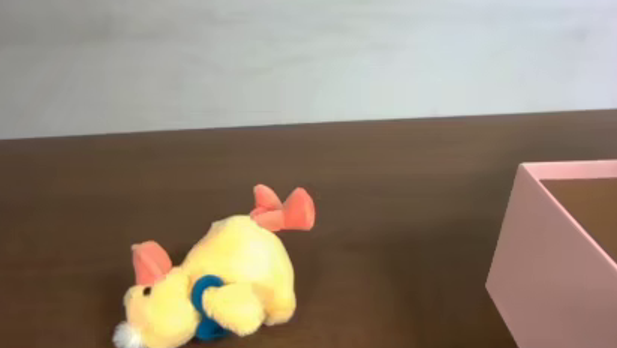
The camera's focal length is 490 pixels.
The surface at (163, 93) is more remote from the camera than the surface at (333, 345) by 29 cm.
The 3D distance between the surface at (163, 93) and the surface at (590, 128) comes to 53 cm.
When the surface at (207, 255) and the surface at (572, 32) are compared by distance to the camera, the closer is the surface at (207, 255).
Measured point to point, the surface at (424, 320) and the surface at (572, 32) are 47 cm apart.
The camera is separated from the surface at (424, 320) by 33 cm.
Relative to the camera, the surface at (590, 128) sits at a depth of 62 cm.
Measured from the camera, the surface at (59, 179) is 51 cm away.
